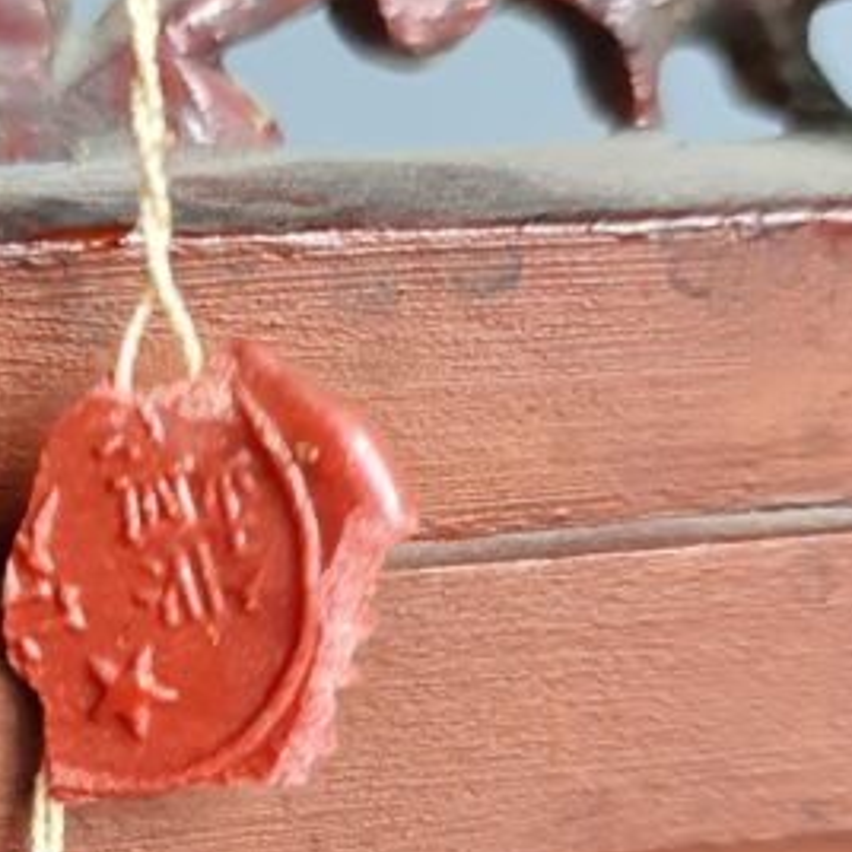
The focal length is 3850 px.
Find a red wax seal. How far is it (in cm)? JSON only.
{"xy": [195, 580], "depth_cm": 22.7}
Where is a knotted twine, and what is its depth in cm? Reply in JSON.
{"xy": [160, 246], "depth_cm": 22.2}
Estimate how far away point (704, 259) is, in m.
0.24
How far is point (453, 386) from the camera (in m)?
0.24
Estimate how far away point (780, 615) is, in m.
0.25
